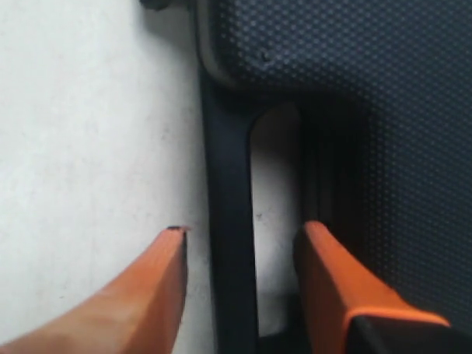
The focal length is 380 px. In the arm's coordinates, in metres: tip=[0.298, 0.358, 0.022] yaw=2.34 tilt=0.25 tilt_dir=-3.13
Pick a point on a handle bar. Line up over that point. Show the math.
Handle bar: at (229, 175)
Where the gripper would land: (245, 251)
Gap right in the picture ≈ -0.006 m
Gap up in the picture ≈ 0.025 m
Picture right, in the arm's axes = (cos(yaw), sin(yaw)) = (cos(2.34), sin(2.34)) = (-0.696, 0.718)
Picture up, in the arm's axes = (-sin(yaw), cos(yaw)) = (-0.718, -0.696)
Move = gap right × picture right + gap up × picture up = -0.006 × (-0.696, 0.718) + 0.025 × (-0.718, -0.696) = (-0.014, -0.022) m
New position = tip + move = (0.298, 0.358) + (-0.014, -0.022) = (0.284, 0.336) m
Distance to move = √((-0.014)² + (-0.022)²) = 0.026 m
Lined up to begin with (within 0.02 m)? 0.026 ≥ 0.02, so no
